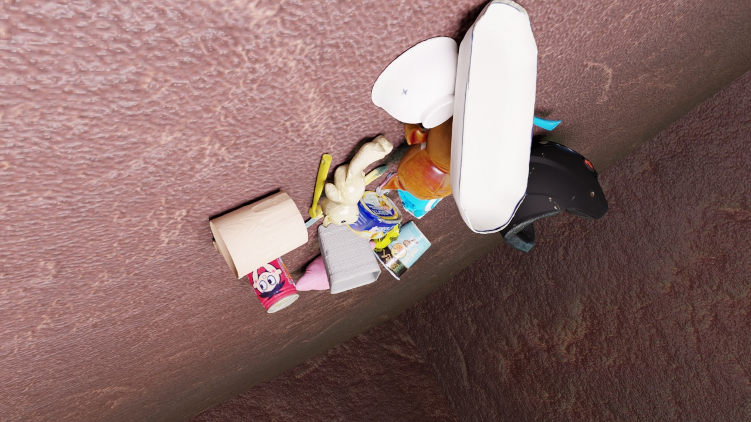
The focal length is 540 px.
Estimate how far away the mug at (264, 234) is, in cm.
73.1
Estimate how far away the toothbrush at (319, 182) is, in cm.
78.7
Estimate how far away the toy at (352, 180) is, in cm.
76.5
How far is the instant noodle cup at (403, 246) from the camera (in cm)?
131.7
